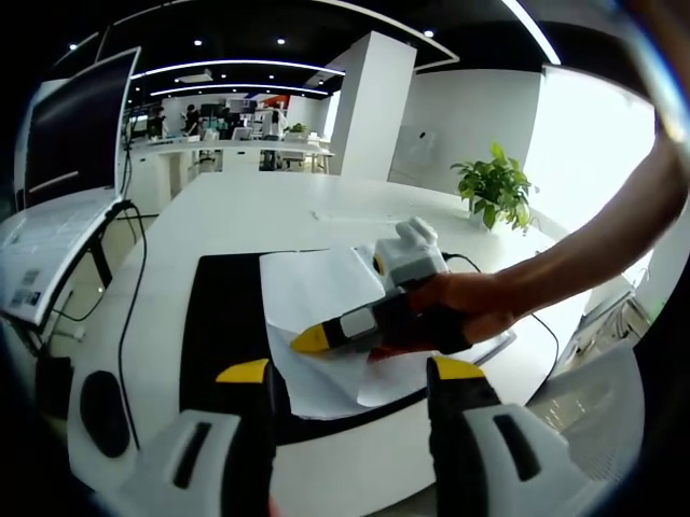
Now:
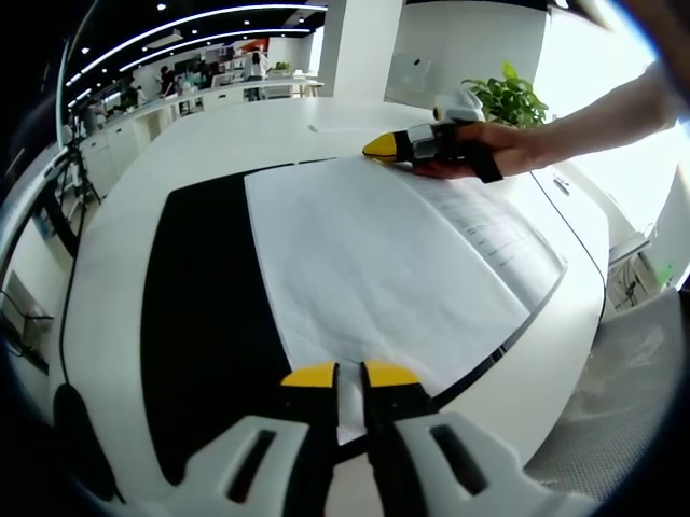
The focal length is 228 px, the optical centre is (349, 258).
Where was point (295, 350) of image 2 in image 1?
[285, 376]
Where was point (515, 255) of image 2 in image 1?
hidden
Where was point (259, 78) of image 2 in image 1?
[276, 138]
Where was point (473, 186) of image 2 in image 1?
hidden
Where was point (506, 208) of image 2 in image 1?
hidden
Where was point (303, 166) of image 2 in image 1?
[303, 254]
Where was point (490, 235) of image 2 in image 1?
hidden
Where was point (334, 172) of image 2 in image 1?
[325, 263]
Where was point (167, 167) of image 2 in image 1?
[196, 230]
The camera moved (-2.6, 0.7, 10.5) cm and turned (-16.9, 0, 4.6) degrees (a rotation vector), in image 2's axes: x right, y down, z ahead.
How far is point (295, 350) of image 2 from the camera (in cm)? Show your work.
Same point in image 1: (285, 376)
Lens distortion: too large to triangulate
Depth by eye ≈ 12.6 cm
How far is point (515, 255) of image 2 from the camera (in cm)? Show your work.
Same point in image 1: hidden, so can't triangulate
Depth by eye ≈ 20.3 cm
